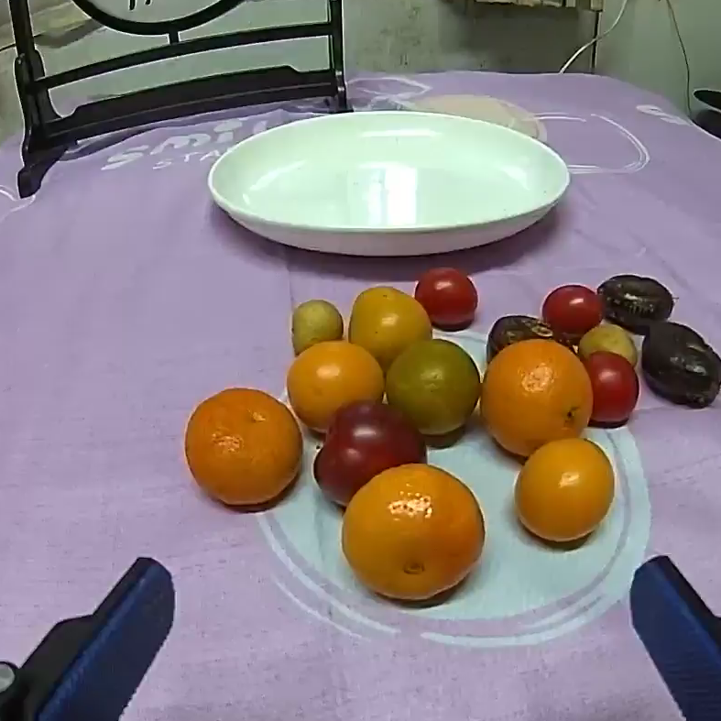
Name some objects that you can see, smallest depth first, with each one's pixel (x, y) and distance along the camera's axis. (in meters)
- orange fruit: [415, 531]; 0.158 m
- orange fruit: [564, 490]; 0.179 m
- orange fruit: [243, 446]; 0.190 m
- orange fruit: [535, 393]; 0.201 m
- orange fruit: [325, 377]; 0.216 m
- red cherry tomato: [615, 383]; 0.224 m
- orange fruit: [384, 322]; 0.242 m
- dark brown dried fruit: [507, 331]; 0.248 m
- small yellow-green fruit: [313, 322]; 0.257 m
- red cherry tomato: [572, 311]; 0.264 m
- red cherry tomato: [448, 296]; 0.272 m
- dark brown dried fruit: [631, 302]; 0.276 m
- white oval plate: [387, 182]; 0.407 m

